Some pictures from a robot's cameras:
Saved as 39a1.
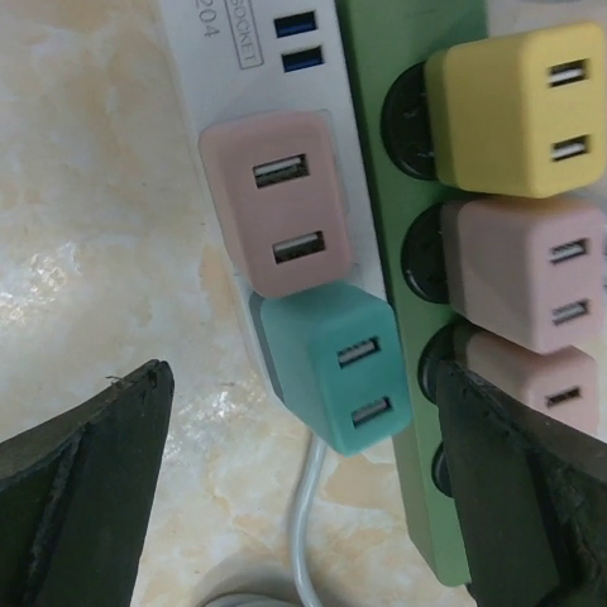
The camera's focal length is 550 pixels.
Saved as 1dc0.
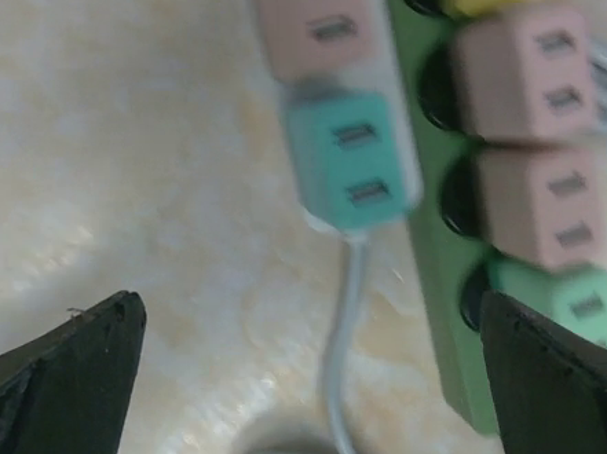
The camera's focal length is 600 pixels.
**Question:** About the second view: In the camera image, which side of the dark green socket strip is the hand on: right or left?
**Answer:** left

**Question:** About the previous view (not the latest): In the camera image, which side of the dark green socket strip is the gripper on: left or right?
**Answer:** left

